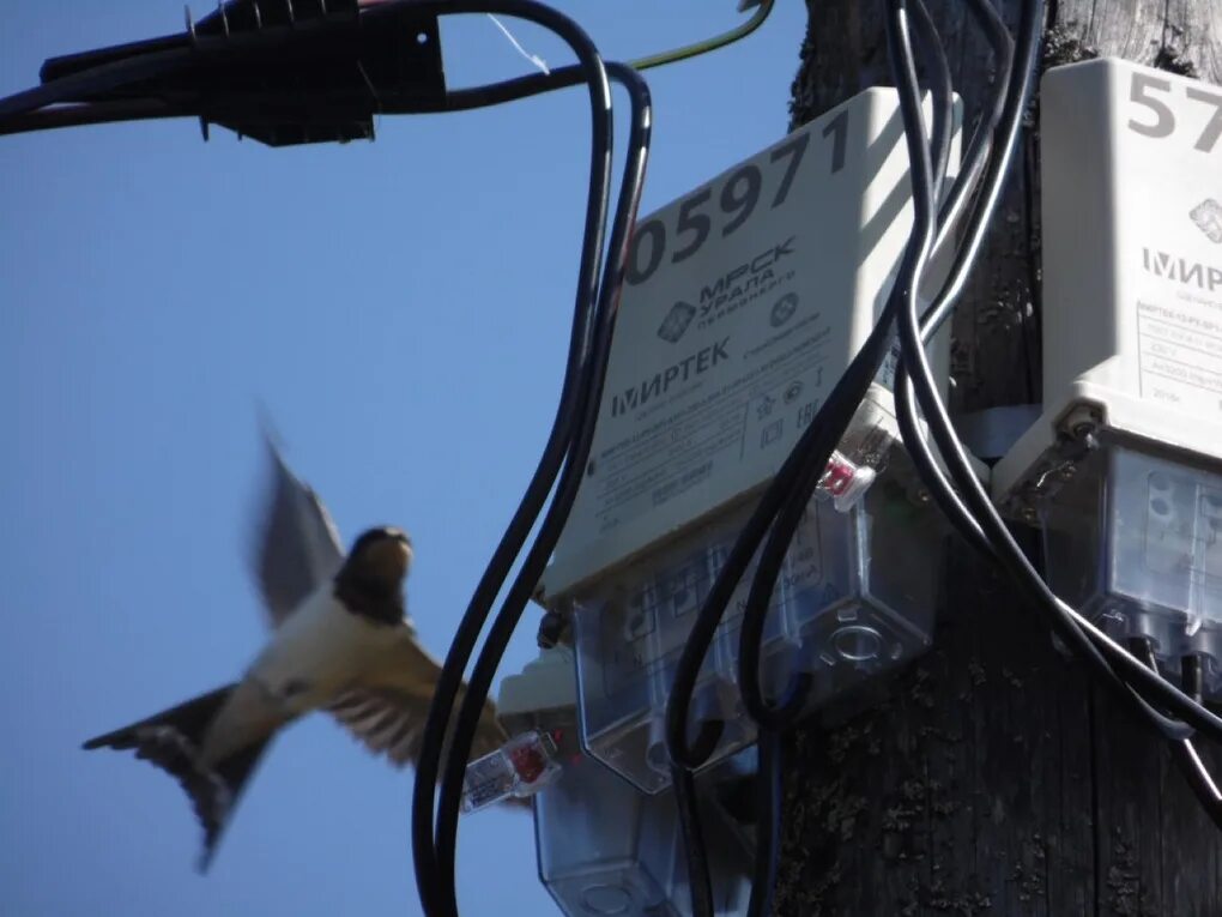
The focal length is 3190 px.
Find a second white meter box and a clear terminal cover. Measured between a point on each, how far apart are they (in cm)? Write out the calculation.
Second white meter box: pixel (739, 412), depth ≈ 85.6 cm
Clear terminal cover: pixel (808, 621), depth ≈ 83.8 cm
Difference in the image plane ≈ 5.8 cm
Depth difference = 85.6 − 83.8 = 1.8 cm
Total distance = √(difference in the image plane² + depth difference²) = √(5.8² + 1.8²) = 6.1 cm
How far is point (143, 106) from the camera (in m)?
0.922
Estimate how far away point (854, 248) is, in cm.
85.5
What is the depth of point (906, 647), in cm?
84.3
